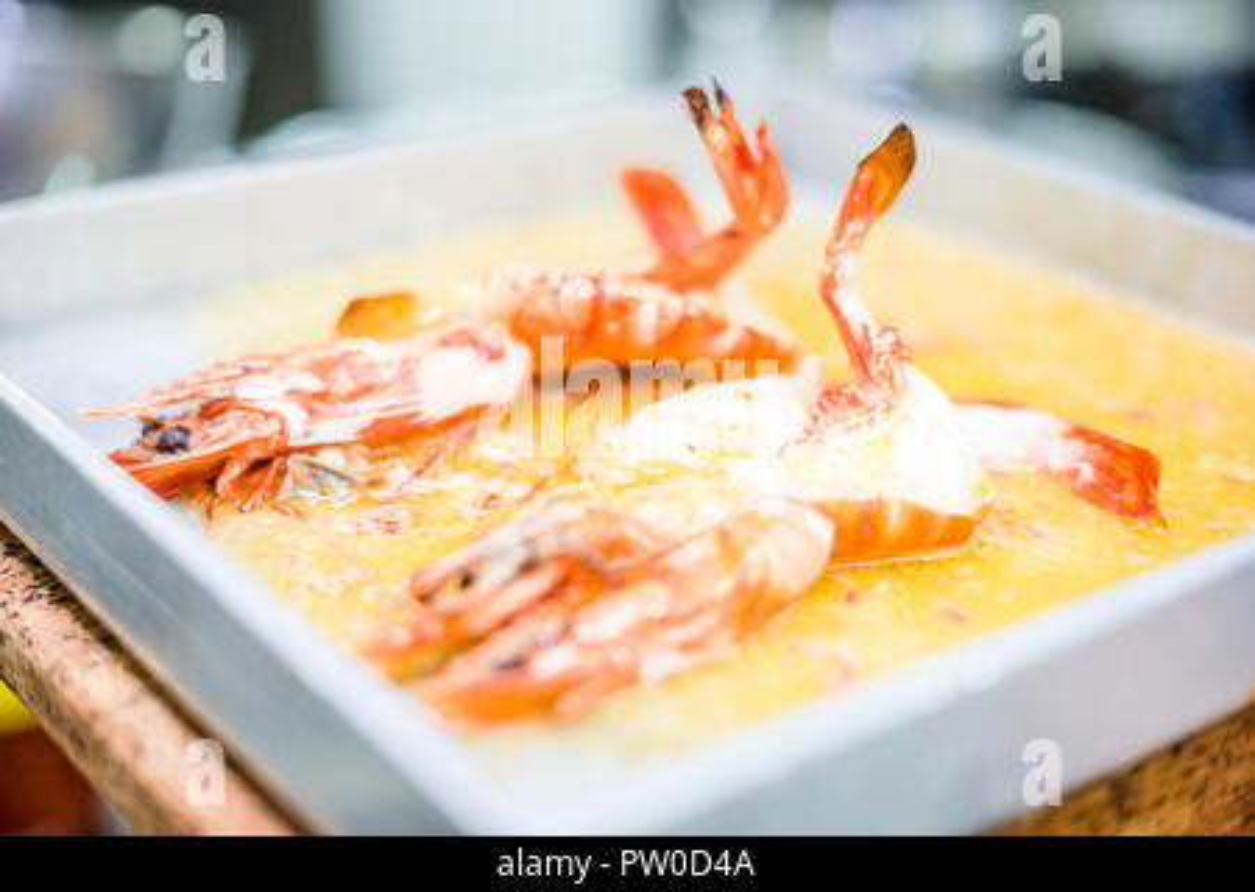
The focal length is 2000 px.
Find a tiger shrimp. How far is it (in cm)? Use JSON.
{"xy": [723, 511], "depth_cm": 45.8}
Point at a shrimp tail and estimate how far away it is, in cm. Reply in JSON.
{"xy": [734, 179], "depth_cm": 55.5}
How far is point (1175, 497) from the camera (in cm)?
50.8
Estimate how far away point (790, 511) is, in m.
0.448
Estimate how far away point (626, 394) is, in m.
0.554
